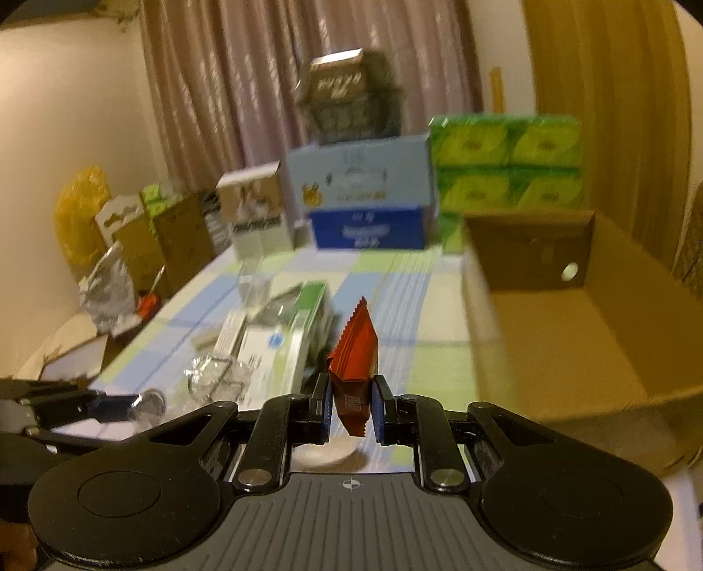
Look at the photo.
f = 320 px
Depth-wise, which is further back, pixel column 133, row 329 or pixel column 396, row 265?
I'd go with pixel column 133, row 329.
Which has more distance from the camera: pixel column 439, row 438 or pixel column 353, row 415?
Farther: pixel column 353, row 415
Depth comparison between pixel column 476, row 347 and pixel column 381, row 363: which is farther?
Pixel column 381, row 363 is further.
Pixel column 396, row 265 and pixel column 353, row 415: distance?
Around 46.9 cm.
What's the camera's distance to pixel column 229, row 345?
It's roughly 34.7 cm from the lens.
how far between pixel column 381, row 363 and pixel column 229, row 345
Somewhere around 17.6 cm.
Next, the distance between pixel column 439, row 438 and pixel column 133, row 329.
Straight line: 119.2 cm.
